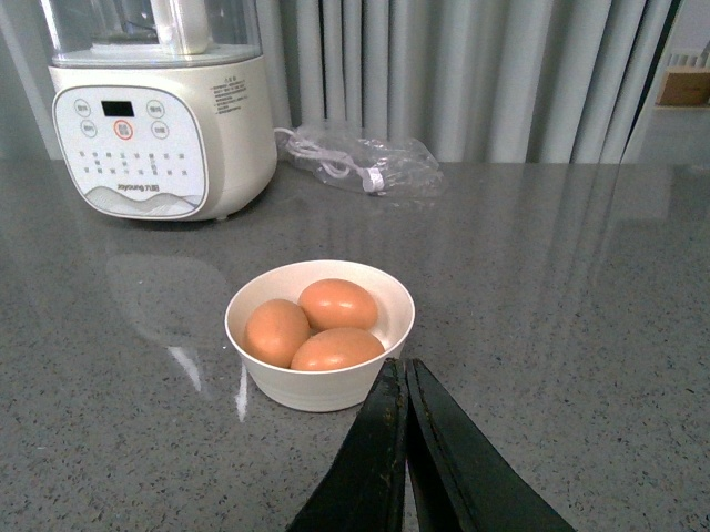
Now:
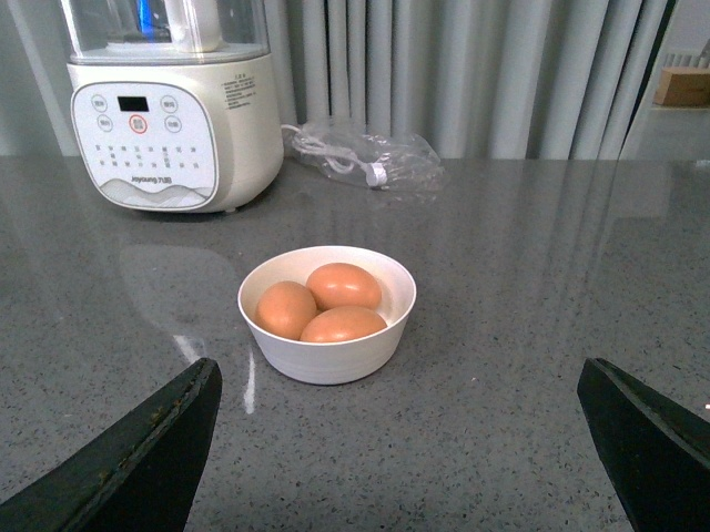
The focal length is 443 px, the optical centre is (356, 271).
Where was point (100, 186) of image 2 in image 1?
[85, 194]
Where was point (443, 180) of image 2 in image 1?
[441, 185]
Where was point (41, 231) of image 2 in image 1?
[24, 240]
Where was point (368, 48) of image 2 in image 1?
[364, 49]
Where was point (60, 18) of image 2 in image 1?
[40, 18]
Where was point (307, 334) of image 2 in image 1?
[299, 359]
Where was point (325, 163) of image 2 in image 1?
[320, 168]
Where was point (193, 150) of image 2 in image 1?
[181, 156]
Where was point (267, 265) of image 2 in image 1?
[257, 281]
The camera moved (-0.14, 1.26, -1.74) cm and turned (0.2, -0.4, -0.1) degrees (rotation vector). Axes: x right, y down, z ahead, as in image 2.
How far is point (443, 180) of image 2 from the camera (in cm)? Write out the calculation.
Same point in image 1: (441, 185)
Lens distortion: small
Corrected for the turn = (441, 185) rotated by (-0.2, 0.4, 0.1) degrees = (444, 187)
Disparity in y = 187 - 180 = 7 px, too small to triangulate
Depth by eye ~ 61.4 cm
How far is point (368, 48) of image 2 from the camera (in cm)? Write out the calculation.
Same point in image 1: (364, 49)
Lens distortion: small
Corrected for the turn = (364, 49) rotated by (-0.2, 0.4, 0.1) degrees = (367, 51)
Disparity in y = 51 - 48 = 3 px, too small to triangulate
Depth by eye ~ 63.7 cm
